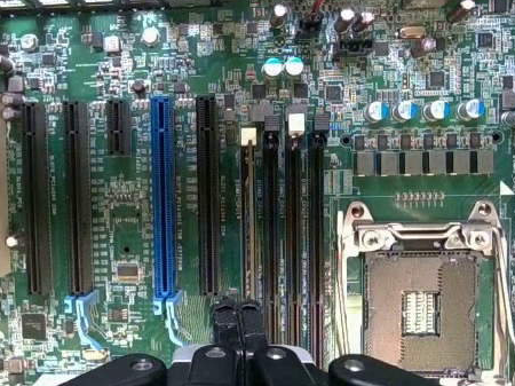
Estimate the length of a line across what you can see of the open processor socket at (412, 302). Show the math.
Real size ≈ 7.5 cm
Edge pixels: (336, 303), (510, 302)
Size in pixels = √((510 − 336)² + (303 − 302)²) = 174 px
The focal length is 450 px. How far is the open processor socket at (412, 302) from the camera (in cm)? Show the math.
Depth = focal length × real size ÷ size in pixels = 450 × 7.5 ÷ 174 = 19.4 cm
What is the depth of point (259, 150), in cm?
20.6
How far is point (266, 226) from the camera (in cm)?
20.6
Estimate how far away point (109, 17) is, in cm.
21.1
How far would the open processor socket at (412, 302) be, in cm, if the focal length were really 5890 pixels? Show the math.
Depth = focal length × real size ÷ size in pixels = 5890 × 7.5 ÷ 174 = 253.9 cm
